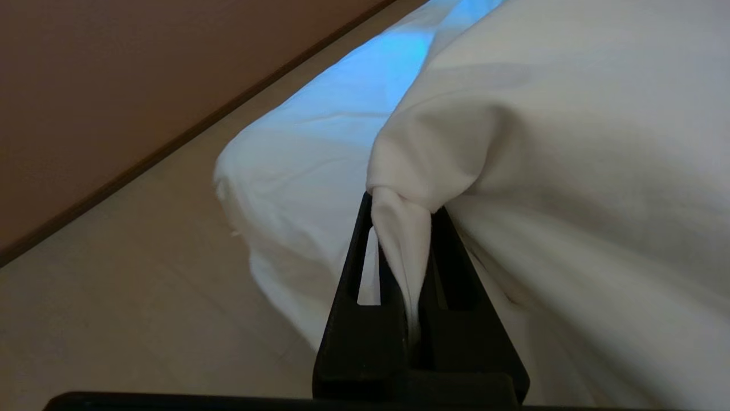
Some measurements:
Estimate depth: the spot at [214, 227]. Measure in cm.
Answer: 122.8 cm
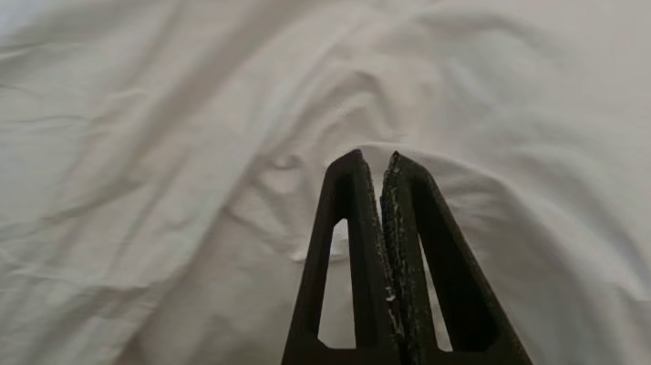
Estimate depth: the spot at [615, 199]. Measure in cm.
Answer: 31.9 cm
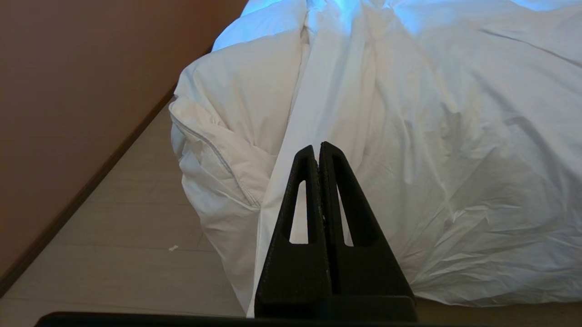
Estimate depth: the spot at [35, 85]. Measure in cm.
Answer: 100.4 cm
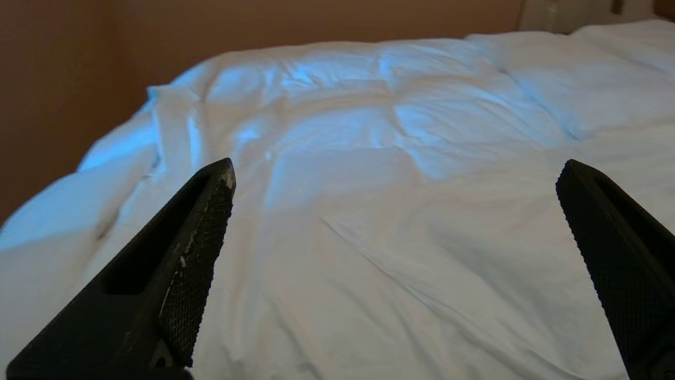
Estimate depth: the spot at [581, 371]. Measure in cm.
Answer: 47.2 cm
